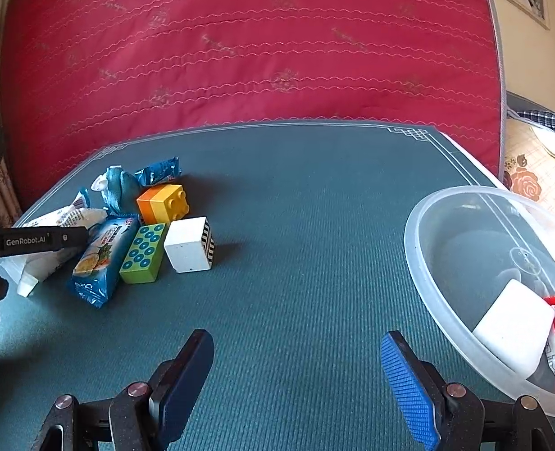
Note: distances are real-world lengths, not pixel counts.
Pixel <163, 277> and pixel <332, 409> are 0.156 m apart.
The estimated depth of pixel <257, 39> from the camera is 0.566 m.
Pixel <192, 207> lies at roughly 0.288 m from the camera.
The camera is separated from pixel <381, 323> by 0.153 m.
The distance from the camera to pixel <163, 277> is 0.203 m.
